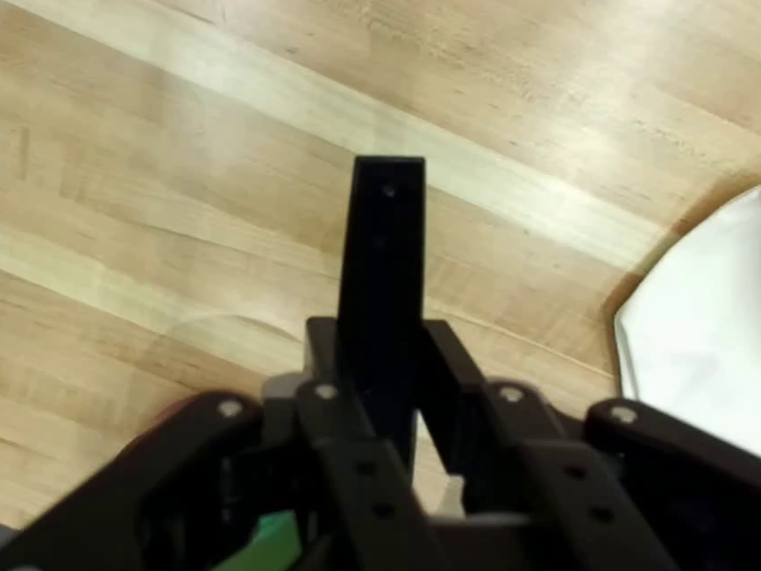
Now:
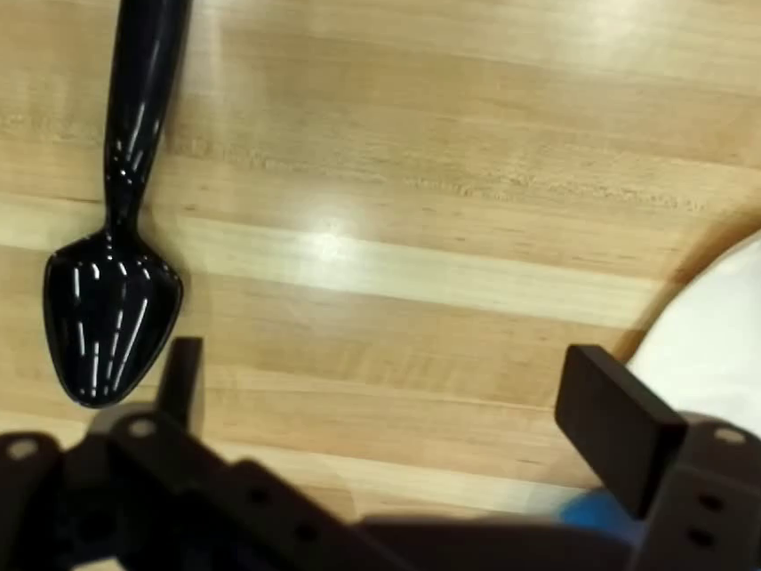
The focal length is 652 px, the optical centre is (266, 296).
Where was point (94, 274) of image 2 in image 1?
moved
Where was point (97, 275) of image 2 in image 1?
moved
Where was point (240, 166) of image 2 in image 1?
[348, 21]
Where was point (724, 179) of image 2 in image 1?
[735, 138]
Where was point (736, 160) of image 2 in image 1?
[747, 123]
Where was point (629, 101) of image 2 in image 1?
[678, 46]
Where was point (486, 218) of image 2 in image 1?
[540, 127]
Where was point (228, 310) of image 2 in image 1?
[288, 168]
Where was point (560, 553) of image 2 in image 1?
on the gripper
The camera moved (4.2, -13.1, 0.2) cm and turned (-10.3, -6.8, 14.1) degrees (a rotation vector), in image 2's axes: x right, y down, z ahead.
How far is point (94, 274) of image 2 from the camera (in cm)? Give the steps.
Same point in image 1: it moved, so can't triangulate
Estimated depth ≈ 26.9 cm
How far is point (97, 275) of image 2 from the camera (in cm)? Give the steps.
Same point in image 1: it moved, so can't triangulate
Estimated depth ≈ 26.9 cm
